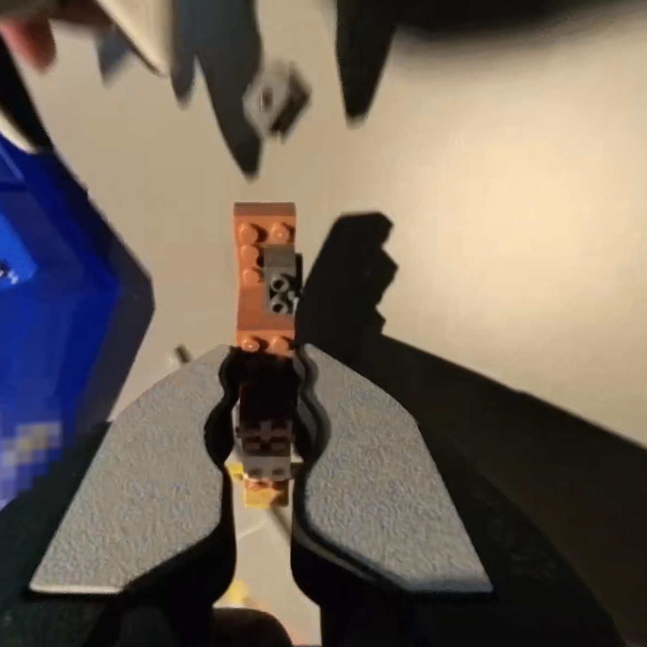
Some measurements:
greater camera distance (the point at (184, 256), the partly built lego assembly at pixel (264, 282)): point at (184, 256)
the point at (554, 165) camera depth (cm): 12.2
deeper of the point at (307, 197) and the point at (477, 432): point at (307, 197)
range to the point at (303, 407) (cm): 9.8
the point at (127, 159) distance from viewpoint (cm): 20.8
